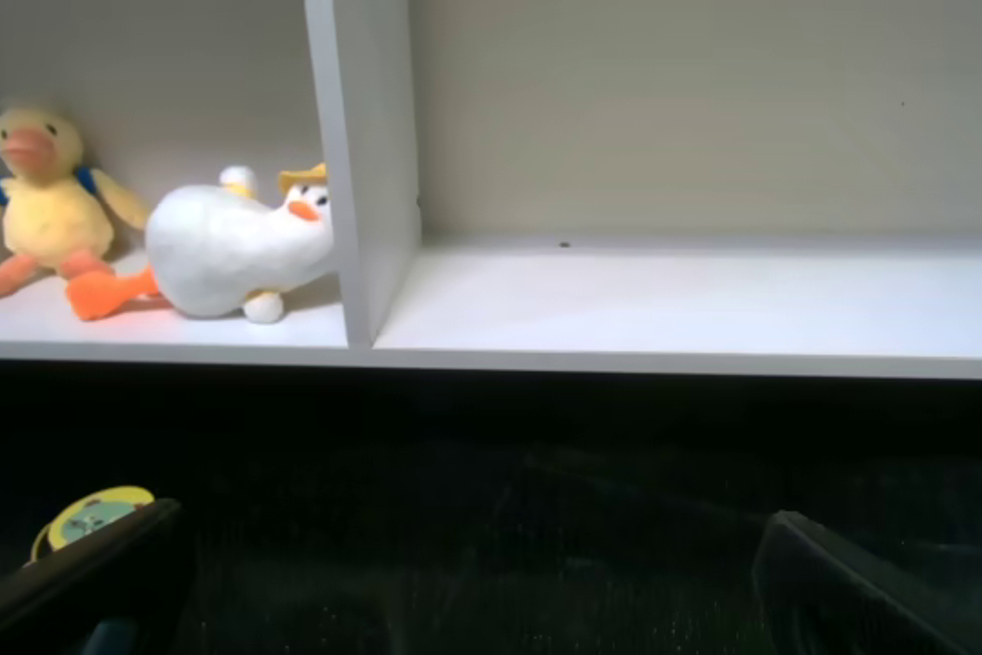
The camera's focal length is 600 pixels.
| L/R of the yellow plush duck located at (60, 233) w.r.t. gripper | left |
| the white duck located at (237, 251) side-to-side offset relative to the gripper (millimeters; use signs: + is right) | -138 |
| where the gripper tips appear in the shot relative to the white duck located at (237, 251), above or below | below |
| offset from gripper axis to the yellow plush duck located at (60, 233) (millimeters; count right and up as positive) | (-288, -57) |
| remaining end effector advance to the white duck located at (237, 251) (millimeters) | 240 |
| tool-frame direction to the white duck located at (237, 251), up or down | down |
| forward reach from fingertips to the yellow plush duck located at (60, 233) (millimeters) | 308 |
